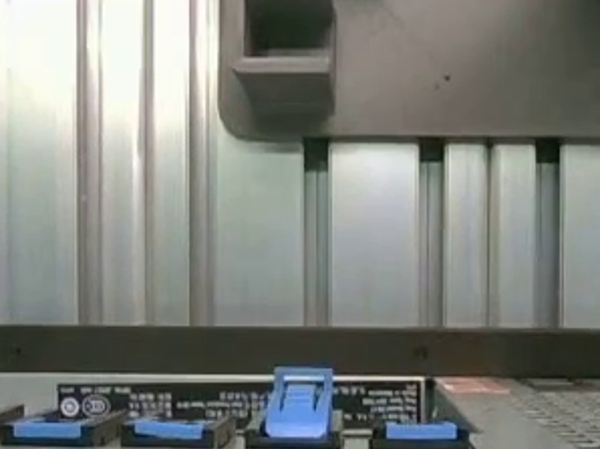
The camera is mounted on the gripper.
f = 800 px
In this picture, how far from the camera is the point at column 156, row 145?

Depth: 0.282 metres.

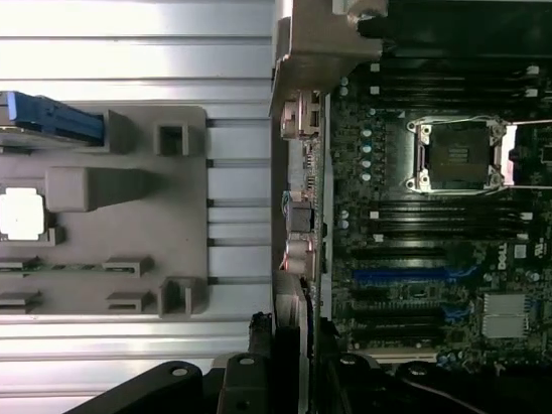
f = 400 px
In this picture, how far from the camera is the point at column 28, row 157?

Depth: 0.382 metres.

